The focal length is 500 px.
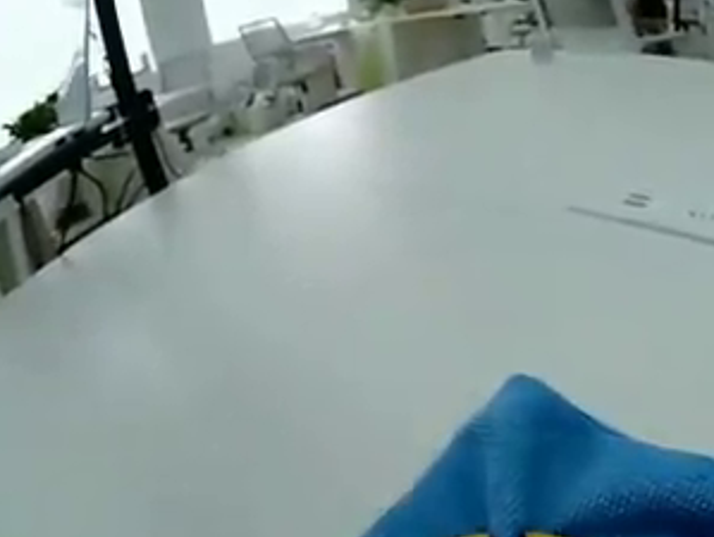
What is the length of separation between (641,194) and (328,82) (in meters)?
4.207

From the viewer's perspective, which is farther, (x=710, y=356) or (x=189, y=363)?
(x=189, y=363)

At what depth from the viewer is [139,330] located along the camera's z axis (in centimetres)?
29.0

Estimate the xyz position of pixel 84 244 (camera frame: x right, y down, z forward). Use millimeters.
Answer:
(-298, -31, 490)

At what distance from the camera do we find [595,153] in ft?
1.129

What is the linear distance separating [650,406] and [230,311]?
0.711 ft

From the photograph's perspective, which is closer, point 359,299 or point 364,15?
point 359,299

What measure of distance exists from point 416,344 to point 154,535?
0.133 meters

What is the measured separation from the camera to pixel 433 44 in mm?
3493

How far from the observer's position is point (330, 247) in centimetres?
31.1

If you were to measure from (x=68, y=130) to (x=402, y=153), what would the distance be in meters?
0.403

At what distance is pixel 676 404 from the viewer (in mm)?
143

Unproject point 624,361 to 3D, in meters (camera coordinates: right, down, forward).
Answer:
(0.099, 0.035, 0.168)

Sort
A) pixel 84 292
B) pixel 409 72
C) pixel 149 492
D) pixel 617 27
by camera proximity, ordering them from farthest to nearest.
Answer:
pixel 409 72 → pixel 617 27 → pixel 84 292 → pixel 149 492

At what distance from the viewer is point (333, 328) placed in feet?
0.779

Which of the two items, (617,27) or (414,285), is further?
(617,27)

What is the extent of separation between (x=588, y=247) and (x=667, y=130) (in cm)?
22.2

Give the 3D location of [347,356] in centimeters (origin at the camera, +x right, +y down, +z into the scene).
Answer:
(-0.5, 3.8, 21.6)

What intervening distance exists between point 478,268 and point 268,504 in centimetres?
15.2

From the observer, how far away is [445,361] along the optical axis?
0.644 feet

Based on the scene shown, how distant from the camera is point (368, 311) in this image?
24.1cm

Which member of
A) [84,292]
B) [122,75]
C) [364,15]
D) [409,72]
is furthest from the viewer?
[364,15]

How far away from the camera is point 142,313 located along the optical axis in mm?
307
